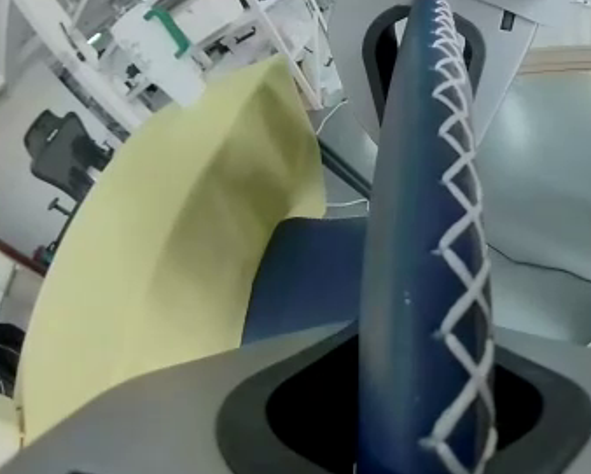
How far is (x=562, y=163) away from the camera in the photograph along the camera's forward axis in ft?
1.980

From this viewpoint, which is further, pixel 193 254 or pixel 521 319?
pixel 521 319

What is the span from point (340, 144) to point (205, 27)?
1057 millimetres

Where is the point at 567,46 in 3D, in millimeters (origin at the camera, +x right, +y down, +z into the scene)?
(1719, -1274, 827)

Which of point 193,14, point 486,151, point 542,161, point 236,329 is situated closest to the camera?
point 236,329

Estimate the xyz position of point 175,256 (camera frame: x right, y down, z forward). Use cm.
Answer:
(-13.4, 2.3, 31.2)

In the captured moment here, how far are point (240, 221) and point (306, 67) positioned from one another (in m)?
1.778

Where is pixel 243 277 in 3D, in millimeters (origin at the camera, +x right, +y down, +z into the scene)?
(-71, 55, 387)

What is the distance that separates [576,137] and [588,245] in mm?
495

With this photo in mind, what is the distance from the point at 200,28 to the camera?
132.0 centimetres

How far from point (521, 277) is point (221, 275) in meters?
0.799

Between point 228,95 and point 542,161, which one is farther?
point 542,161

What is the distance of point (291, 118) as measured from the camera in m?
0.451

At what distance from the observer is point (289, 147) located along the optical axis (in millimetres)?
451

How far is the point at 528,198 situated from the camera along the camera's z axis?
0.658 metres

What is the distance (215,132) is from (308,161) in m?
0.186

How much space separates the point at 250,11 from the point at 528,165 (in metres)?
1.615

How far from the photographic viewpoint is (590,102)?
56.5cm

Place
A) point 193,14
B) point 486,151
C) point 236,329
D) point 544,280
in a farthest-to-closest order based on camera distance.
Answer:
1. point 193,14
2. point 486,151
3. point 544,280
4. point 236,329

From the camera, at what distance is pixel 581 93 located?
602mm

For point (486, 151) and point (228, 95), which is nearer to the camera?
point (228, 95)

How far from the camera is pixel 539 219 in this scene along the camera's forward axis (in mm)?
614

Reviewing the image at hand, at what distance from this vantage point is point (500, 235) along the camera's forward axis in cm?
68.7
